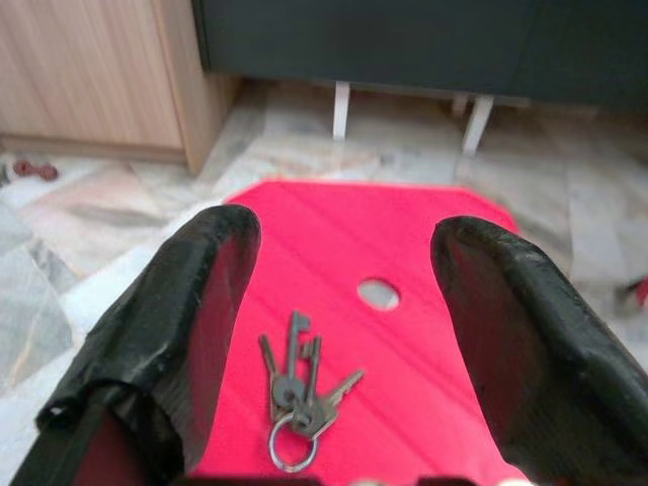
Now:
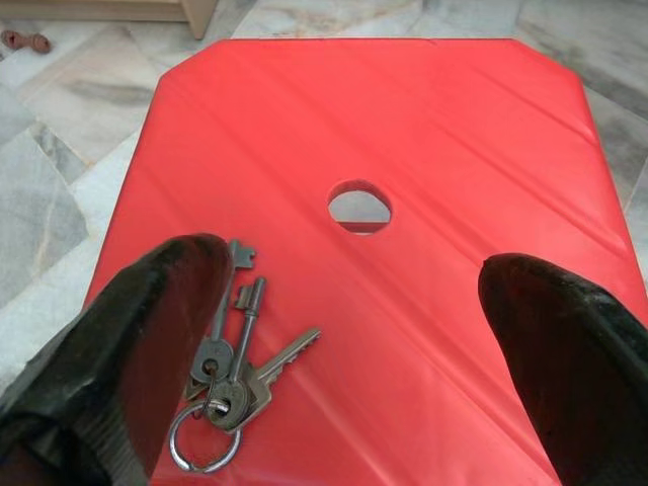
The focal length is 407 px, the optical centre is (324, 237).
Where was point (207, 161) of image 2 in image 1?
[267, 259]
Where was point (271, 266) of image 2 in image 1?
[323, 330]
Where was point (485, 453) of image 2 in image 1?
[487, 449]
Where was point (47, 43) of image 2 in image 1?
[55, 172]
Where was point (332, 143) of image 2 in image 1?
[355, 250]
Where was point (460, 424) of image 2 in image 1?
[468, 431]
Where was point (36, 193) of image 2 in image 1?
[23, 304]
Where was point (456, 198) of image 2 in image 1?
hidden
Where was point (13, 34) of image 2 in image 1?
[25, 164]
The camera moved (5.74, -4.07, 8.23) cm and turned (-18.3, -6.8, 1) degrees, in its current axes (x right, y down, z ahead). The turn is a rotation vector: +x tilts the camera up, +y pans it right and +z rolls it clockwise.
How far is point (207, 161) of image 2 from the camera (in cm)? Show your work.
Same point in image 1: (267, 259)
Lens distortion: small
With the camera's turn undone = (267, 259) rotated by (18.3, 6.8, -1) degrees = (314, 127)
Disparity in x = 314 - 207 = 107 px
Pixels from centre = 314 - 324 = -10 px
Depth = (focal length · move right - pixels from centre · move ahead) / disparity = (407 · 5.74 - (-10) · 8.23) / 107 = (2336.18 - (-82.3)) / 107 = 2418.48 / 107 = 22.6 cm
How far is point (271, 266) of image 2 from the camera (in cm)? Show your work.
Same point in image 1: (323, 330)
Lens distortion: small
With the camera's turn undone = (323, 330) rotated by (18.3, 6.8, -1) degrees = (372, 198)
Disparity in x = 372 - 271 = 101 px
Pixels from centre = 372 - 324 = 48 px
Depth = (focal length · move right - pixels from centre · move ahead) / disparity = (407 · 5.74 - 48 · 8.23) / 101 = (2336.18 - 395.04) / 101 = 1941.14 / 101 = 19.2 cm
